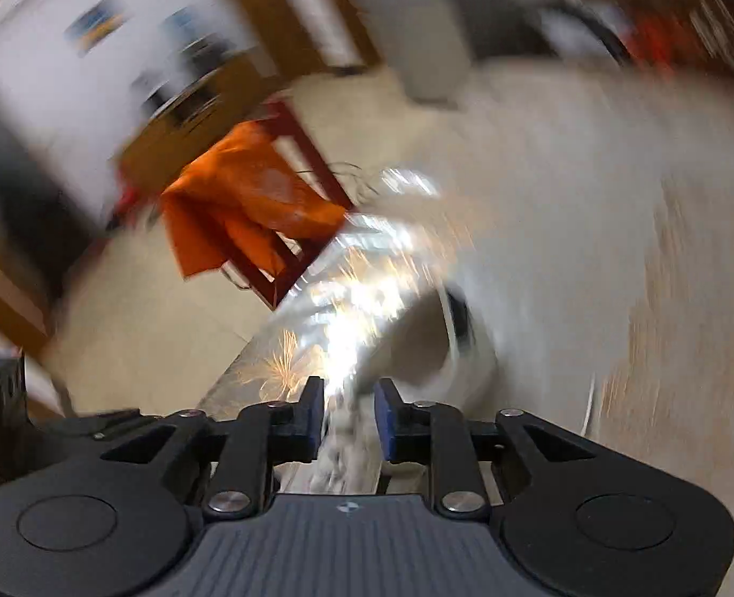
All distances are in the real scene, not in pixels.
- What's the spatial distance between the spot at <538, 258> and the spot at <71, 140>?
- approximately 3.87 metres
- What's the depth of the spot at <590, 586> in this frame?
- approximately 0.04 metres
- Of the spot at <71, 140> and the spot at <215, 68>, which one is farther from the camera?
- the spot at <215, 68>
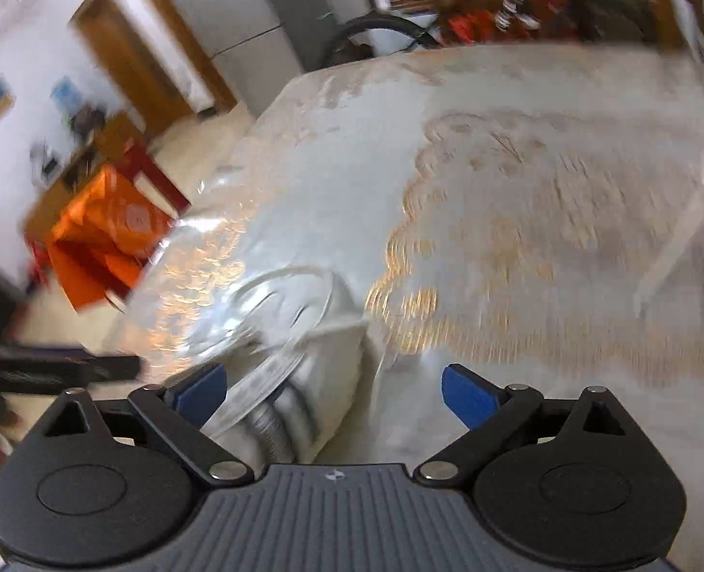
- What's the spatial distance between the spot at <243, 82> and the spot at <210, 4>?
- approximately 0.61 metres
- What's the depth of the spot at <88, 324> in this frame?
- approximately 1.86 metres
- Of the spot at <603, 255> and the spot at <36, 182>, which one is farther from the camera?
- the spot at <36, 182>
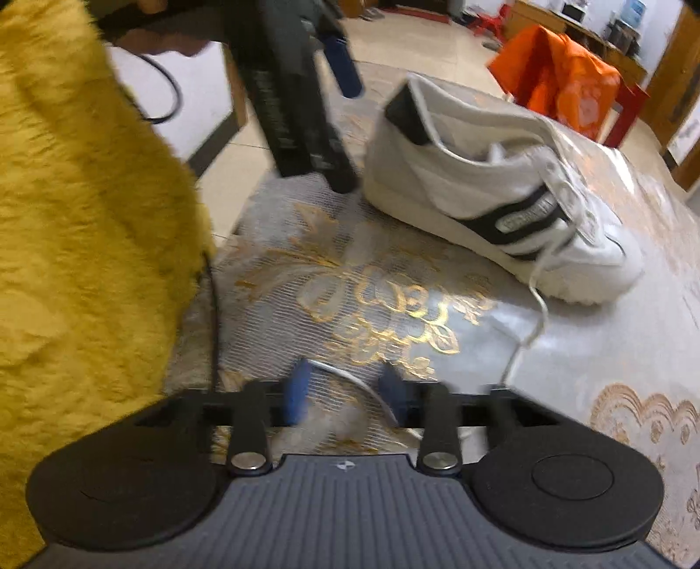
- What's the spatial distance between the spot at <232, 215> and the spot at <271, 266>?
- approximately 1.00 metres
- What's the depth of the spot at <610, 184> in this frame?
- approximately 0.29 metres
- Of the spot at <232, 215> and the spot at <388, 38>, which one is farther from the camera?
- the spot at <388, 38>
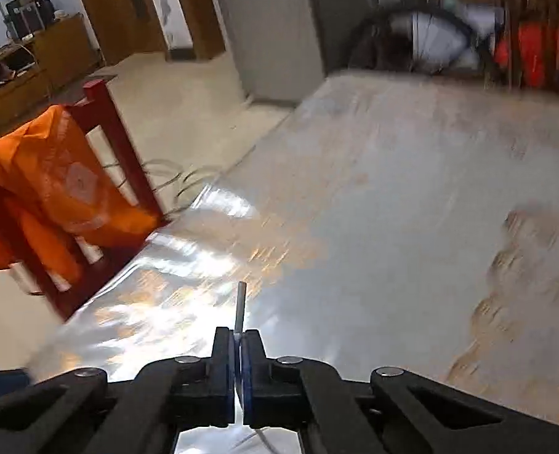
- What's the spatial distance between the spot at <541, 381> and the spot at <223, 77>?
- approximately 2.91 metres
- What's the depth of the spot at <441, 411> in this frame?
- approximately 0.08 metres
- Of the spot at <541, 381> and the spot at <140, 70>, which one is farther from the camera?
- the spot at <140, 70>
